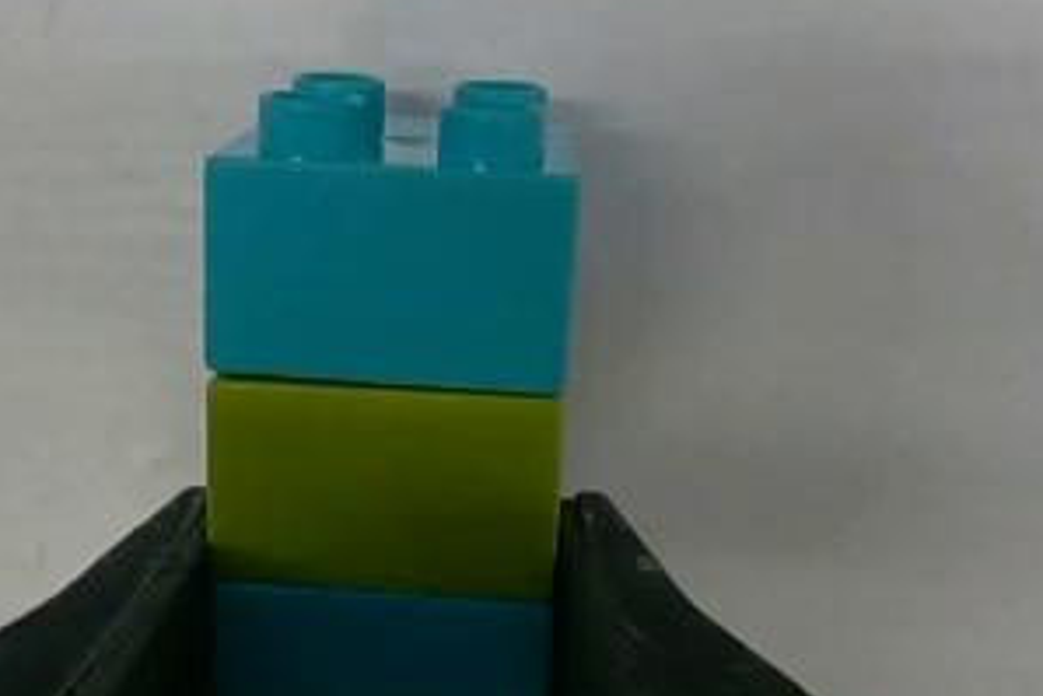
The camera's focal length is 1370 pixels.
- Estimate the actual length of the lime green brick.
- 3.1 centimetres.
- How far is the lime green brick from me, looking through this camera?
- 11.9 centimetres.
